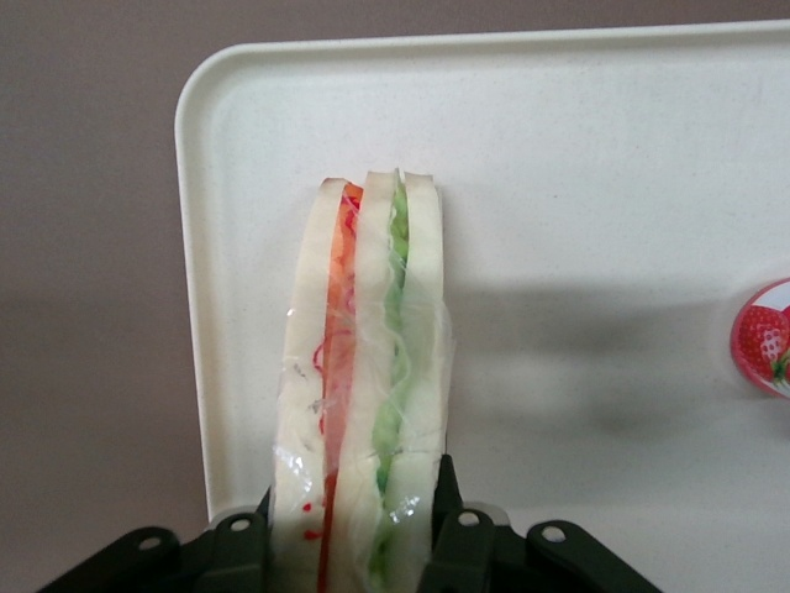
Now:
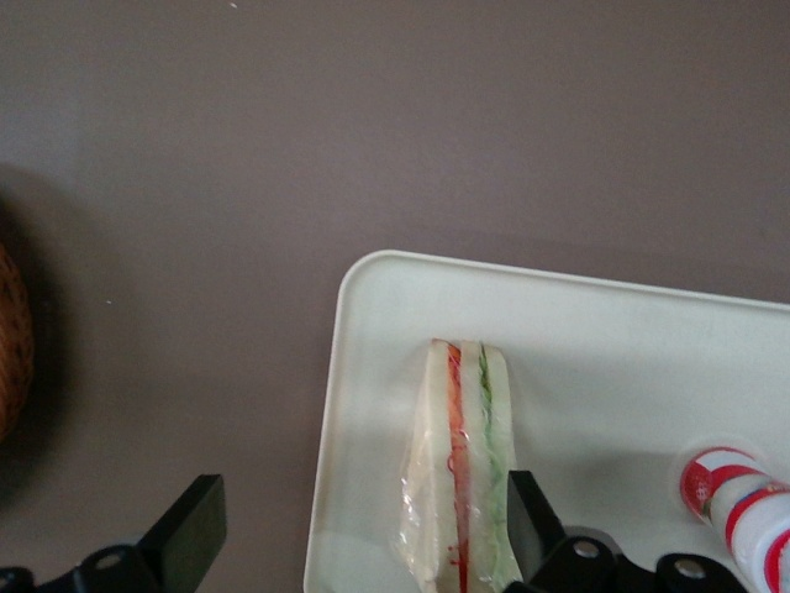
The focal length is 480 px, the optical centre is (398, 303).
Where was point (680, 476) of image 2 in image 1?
[731, 330]
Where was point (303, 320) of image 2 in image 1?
[134, 186]
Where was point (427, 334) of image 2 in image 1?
[320, 173]
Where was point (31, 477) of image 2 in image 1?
out of view
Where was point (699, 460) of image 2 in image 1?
[758, 300]
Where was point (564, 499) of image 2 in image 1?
[559, 394]
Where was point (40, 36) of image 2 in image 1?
out of view
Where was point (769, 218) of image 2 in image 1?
out of view
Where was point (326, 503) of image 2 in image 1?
[217, 452]
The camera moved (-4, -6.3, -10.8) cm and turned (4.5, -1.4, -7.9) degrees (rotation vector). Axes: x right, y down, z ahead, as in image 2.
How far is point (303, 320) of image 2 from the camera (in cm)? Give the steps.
Same point in image 1: (134, 186)
Lens distortion: small
Corrected for the turn = (134, 186) rotated by (-4.5, 1.4, 7.9) degrees = (169, 193)
Parallax in x = 169 - 303 = -134 px
Pixels from centre = 169 - 398 = -229 px
Depth = (focal length * move right - pixels from centre * move ahead) / parallax = (480 * (-4) - (-229) * (-10.8)) / (-134) = (-1920 - 2473.2) / (-134) = -4393.2 / (-134) = 32.8 cm
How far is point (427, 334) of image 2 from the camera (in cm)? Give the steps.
Same point in image 1: (320, 173)
Lens distortion: small
Corrected for the turn = (320, 173) rotated by (-4.5, 1.4, 7.9) degrees = (349, 205)
Parallax in y = 205 - 334 = -129 px
Pixels from centre = 205 - 303 = -98 px
Depth = (focal length * move down - pixels from centre * move ahead) / parallax = (480 * (-6.3) - (-98) * (-10.8)) / (-129) = (-3024 - 1058.4) / (-129) = -4082.4 / (-129) = 31.6 cm
